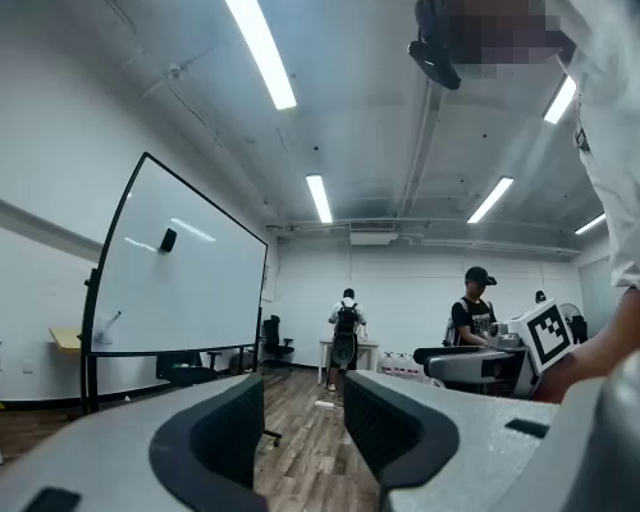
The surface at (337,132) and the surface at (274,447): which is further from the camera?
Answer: The surface at (337,132)
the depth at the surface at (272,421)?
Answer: About 1.51 m
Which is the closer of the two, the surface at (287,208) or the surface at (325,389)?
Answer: The surface at (325,389)
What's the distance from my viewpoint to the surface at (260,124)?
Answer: About 2.25 m
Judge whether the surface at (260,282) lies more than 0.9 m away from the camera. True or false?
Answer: True
